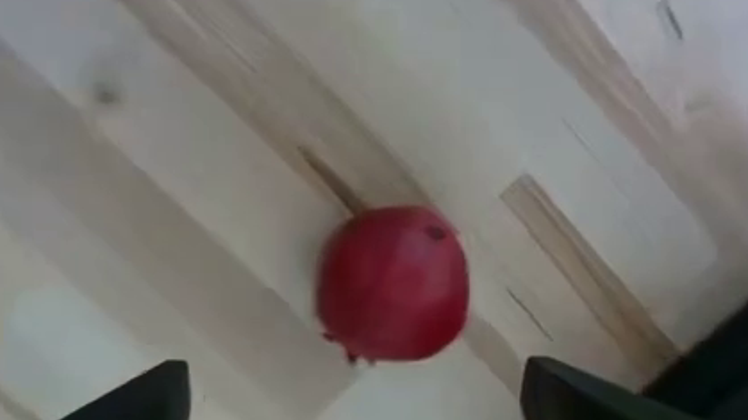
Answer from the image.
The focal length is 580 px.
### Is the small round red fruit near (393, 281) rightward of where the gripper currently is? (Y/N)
Y

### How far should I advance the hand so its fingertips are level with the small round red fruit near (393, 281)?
around 6 centimetres

